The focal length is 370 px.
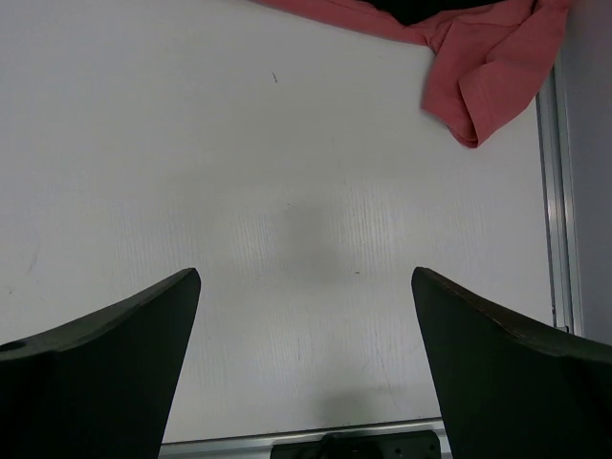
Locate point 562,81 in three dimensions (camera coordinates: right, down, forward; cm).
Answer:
(30.4, -18.2, 44.0)

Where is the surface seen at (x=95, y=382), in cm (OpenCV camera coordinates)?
(-4.6, 3.2, 8.0)

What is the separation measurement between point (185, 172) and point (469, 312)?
389 mm

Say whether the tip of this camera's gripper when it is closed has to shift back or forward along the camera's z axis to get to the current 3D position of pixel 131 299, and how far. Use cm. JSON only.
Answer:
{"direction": "back", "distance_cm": 4.0}

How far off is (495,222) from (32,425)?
1.492 ft

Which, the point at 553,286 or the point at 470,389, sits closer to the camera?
the point at 470,389

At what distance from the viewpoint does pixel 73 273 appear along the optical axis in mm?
437

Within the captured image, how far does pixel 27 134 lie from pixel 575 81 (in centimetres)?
64.2

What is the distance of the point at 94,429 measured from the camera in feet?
0.263

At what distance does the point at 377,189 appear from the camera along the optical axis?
0.429 m

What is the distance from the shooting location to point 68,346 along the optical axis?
0.075 m

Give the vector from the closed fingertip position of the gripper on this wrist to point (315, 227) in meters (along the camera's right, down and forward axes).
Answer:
(0.010, -0.026, 0.282)

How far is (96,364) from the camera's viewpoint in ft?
0.264

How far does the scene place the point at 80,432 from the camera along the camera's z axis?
0.076 metres

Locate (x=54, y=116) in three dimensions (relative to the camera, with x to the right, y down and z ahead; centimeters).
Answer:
(-29.3, -13.7, 42.9)

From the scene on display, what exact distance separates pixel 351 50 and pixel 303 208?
18.9 centimetres

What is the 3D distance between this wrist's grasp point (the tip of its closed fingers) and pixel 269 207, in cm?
28.9

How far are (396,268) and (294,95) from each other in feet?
0.758

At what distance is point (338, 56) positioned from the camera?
1.388 ft

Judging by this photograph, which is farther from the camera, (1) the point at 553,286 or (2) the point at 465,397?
(1) the point at 553,286

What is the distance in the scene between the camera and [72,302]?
43.9 cm

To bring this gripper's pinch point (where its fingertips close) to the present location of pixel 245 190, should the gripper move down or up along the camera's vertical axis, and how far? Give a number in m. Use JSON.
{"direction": "up", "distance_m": 0.068}

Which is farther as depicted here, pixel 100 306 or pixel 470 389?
pixel 100 306

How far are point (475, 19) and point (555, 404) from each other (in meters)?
0.460

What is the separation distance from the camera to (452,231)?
43.0cm
